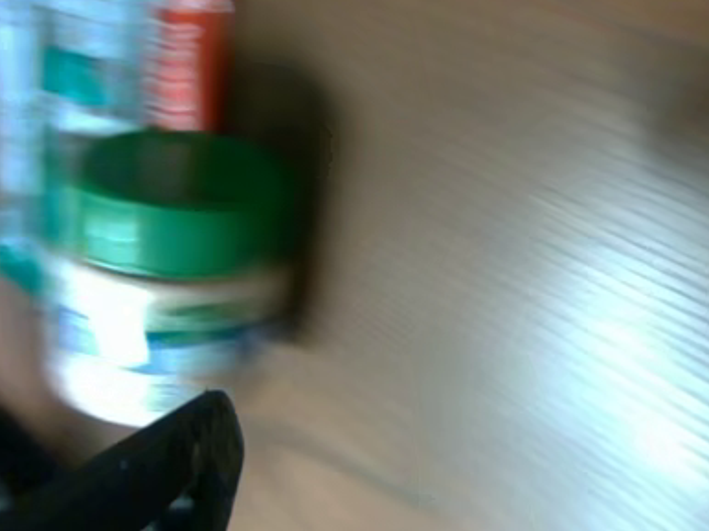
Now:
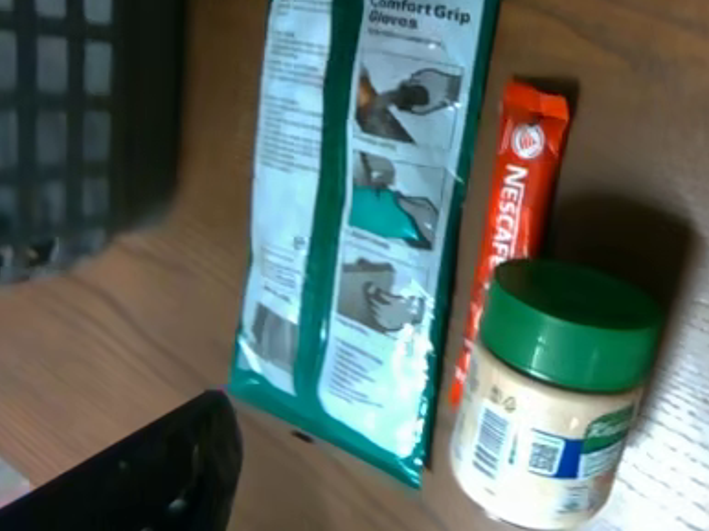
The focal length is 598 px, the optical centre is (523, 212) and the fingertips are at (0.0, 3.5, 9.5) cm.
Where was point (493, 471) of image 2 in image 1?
[76, 362]
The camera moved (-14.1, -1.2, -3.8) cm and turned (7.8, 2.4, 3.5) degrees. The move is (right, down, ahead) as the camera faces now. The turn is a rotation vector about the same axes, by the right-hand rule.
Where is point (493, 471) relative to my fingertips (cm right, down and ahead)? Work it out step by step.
Same point in image 1: (76, 362)
Lens distortion: small
With the camera's turn undone = (76, 362) rotated by (-7.8, -2.4, -3.5) degrees = (25, 490)
Parallax in x = 25 - 493 = -468 px
Pixels from centre = 25 - 523 = -498 px
Depth = (focal length · move right - pixels from centre · move ahead) / parallax = (598 · (-14.1) - (-498) · (-3.8)) / (-468) = (-8431.8 - 1892.4) / (-468) = -10324.2 / (-468) = 22.1 cm
Right of the camera = (x - centre x) · depth / focal length = (493 - 523) · 22.1 / 598 = -1.1 cm
Down from the camera = (y - centre y) · depth / focal length = (471 - 212) · 22.1 / 598 = 9.6 cm
Offset = (right, down, depth) - fingertips = (-1.1, 9.6, 22.1) - (0.0, 3.5, 9.5) = (-1.1, 6.1, 12.6) cm
If I closed now, would that point be between the fingertips? no
